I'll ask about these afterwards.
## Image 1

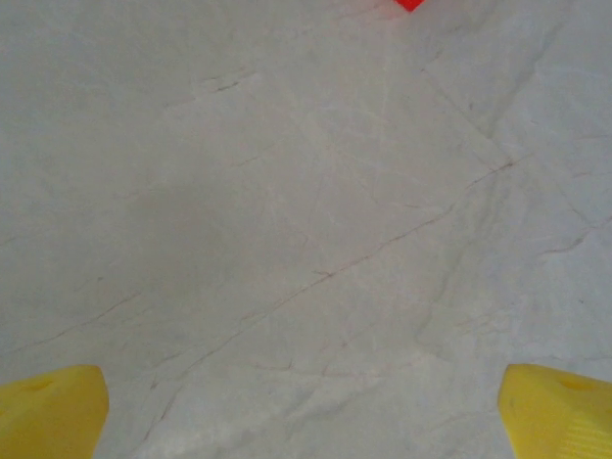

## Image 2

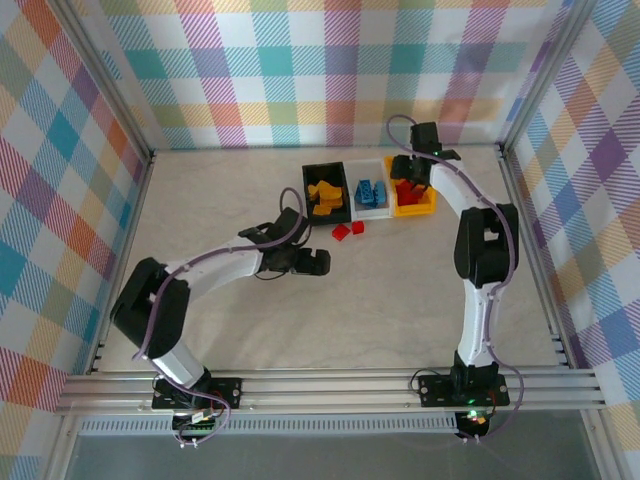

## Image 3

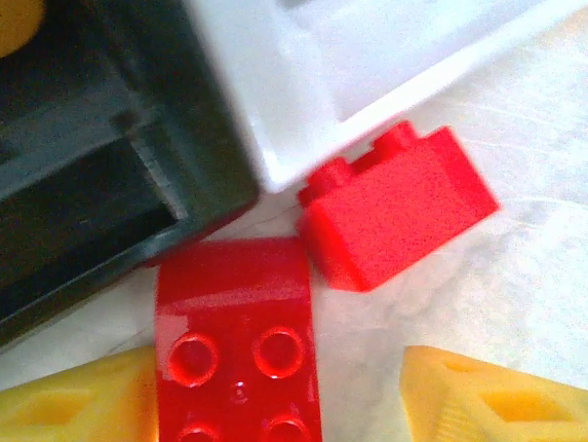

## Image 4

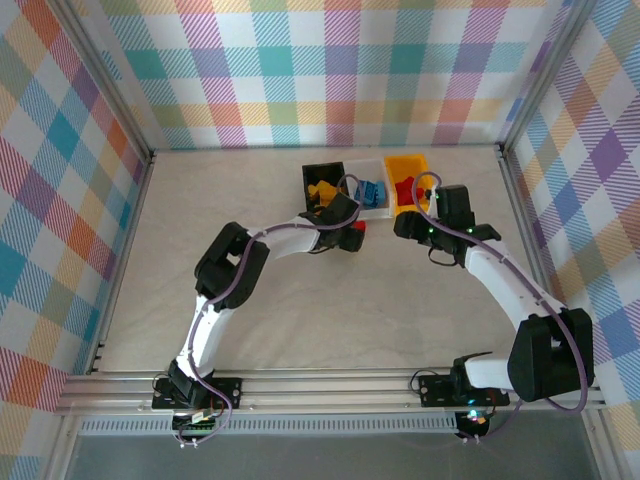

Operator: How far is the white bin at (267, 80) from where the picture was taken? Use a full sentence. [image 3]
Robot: From the lens, the white bin at (267, 80) is about 2.3 inches away.
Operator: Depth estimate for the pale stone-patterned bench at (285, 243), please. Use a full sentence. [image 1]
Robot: Judging by eye, the pale stone-patterned bench at (285, 243) is 6.0 inches from the camera.
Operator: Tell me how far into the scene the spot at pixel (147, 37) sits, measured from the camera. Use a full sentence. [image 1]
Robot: The scene depth at the spot at pixel (147, 37) is 5.4 inches.
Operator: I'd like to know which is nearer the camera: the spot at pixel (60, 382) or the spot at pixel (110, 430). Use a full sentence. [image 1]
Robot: Looking at the spot at pixel (60, 382) and the spot at pixel (110, 430), what sits nearer the lens is the spot at pixel (60, 382).
